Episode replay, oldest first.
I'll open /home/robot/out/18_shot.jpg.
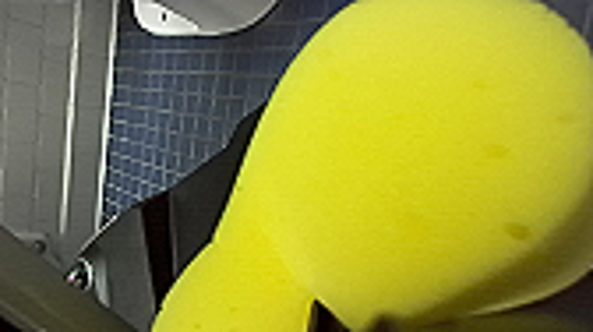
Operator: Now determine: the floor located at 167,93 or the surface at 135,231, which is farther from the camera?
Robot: I'd go with the floor located at 167,93.
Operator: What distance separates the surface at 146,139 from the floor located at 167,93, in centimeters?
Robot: Looks like 15.2 centimeters.
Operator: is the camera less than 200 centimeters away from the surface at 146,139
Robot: Yes
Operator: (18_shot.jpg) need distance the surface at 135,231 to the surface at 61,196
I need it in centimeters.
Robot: Best guess: 66.8 centimeters.
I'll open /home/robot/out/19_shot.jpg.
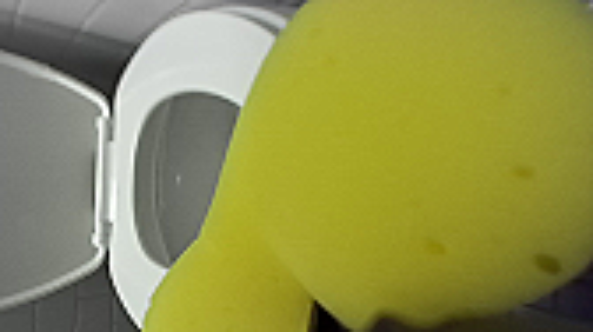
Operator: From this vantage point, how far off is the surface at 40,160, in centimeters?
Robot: Estimated at 47.2 centimeters.
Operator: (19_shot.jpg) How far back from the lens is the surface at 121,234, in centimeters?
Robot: 47.6 centimeters from the camera.
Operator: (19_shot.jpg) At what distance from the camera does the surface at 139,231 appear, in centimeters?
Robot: Its depth is about 46.0 centimeters.
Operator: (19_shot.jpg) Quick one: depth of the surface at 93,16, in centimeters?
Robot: Roughly 49.8 centimeters from the viewpoint.
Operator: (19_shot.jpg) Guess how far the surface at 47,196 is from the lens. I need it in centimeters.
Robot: 47.4 centimeters from the camera.
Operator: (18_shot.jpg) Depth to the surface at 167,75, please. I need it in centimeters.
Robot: I'd estimate 80.9 centimeters.
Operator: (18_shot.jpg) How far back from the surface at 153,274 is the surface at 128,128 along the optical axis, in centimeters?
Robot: Roughly 49.4 centimeters farther from the camera.
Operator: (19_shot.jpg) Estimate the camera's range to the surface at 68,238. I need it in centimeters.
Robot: It's roughly 48.6 centimeters from the lens.
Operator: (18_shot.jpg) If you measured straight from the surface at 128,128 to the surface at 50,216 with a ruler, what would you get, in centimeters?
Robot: The distance is about 35.1 centimeters.
